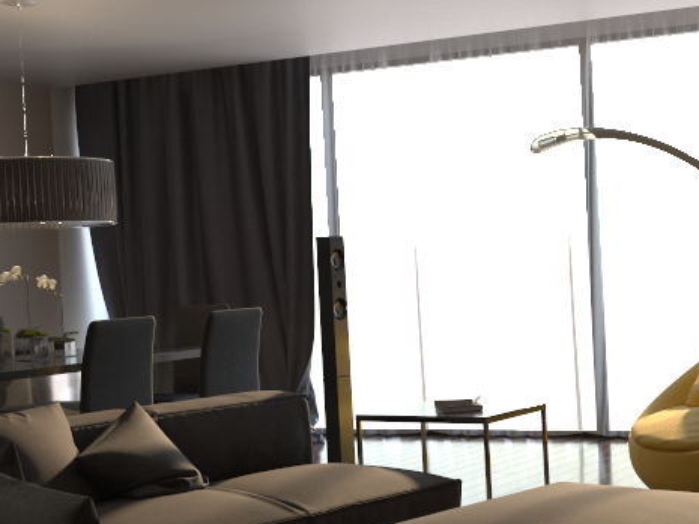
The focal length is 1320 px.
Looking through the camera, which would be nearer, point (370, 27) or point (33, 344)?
point (33, 344)

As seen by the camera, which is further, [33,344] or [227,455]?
[33,344]

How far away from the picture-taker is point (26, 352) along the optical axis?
668cm

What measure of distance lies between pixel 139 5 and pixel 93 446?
3170 millimetres

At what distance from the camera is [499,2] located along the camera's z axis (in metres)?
6.97

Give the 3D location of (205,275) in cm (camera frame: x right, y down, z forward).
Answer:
(-98, 10, 946)

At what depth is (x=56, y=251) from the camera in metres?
9.74

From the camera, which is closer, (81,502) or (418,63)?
(81,502)

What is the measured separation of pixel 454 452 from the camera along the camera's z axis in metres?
7.89

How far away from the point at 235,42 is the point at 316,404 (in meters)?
2.53

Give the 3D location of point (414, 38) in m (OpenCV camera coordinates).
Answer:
(0.40, -1.35, 8.03)

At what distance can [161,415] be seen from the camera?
4.76m

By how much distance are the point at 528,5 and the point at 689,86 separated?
4.26 feet

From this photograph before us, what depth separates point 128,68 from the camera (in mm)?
8928

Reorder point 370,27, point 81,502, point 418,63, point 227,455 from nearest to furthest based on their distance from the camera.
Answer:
point 81,502
point 227,455
point 370,27
point 418,63

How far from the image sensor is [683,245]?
306 inches

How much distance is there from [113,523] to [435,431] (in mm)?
4929

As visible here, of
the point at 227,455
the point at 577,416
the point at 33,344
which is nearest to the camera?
the point at 227,455

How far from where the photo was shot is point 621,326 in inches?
315

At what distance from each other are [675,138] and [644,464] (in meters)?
2.94

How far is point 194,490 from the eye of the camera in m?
4.37

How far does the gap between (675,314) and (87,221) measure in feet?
11.3

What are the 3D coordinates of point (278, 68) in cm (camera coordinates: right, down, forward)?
(-46, -130, 909)
